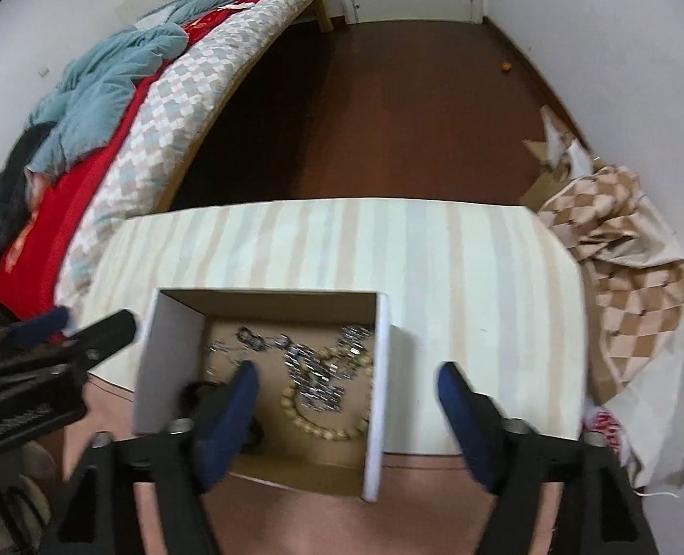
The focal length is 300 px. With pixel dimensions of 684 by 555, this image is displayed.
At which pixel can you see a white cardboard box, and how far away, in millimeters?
[384, 341], 156 millimeters

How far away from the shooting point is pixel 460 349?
0.690 feet

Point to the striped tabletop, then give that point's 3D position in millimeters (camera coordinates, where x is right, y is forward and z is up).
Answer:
(471,278), at (105, 229, 0)

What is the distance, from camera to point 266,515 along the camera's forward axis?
7.15 inches

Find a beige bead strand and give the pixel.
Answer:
(329, 434)

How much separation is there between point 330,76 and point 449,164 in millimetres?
776

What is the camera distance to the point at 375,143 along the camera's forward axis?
92.3 cm

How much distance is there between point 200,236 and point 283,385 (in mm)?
191

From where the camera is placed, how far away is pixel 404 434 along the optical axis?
19.4cm

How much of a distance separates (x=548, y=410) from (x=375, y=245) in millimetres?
202

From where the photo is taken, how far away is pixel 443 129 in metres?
0.902

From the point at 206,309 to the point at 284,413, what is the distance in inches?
4.28

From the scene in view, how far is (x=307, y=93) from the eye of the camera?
44.46 inches

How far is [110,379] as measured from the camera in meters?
0.258

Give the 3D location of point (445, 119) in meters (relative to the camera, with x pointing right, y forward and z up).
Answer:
(0.367, 0.922, 0.570)

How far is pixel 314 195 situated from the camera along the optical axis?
2.873 feet

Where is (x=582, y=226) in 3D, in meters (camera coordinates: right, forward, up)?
(0.422, 0.398, 0.095)

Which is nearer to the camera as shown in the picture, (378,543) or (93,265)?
(378,543)

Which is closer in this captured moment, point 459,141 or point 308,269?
point 308,269

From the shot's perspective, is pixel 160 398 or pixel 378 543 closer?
pixel 378 543
